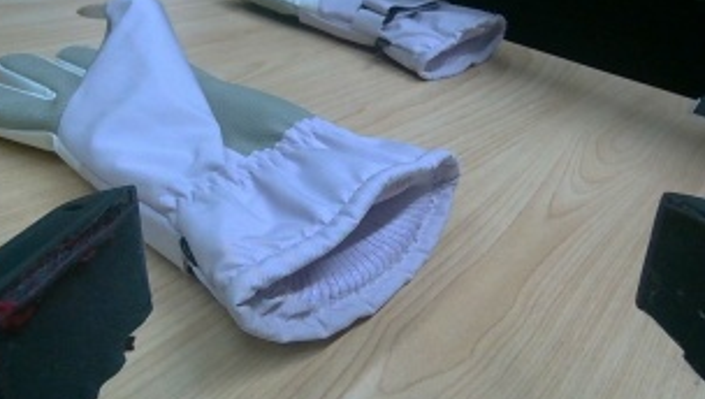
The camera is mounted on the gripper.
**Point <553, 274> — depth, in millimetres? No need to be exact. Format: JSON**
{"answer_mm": 202}

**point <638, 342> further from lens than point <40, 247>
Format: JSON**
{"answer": true}

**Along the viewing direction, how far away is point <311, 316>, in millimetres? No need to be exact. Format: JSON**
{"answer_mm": 153}

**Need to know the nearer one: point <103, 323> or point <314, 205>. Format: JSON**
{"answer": "point <103, 323>"}

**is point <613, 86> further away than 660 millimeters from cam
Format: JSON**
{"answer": false}

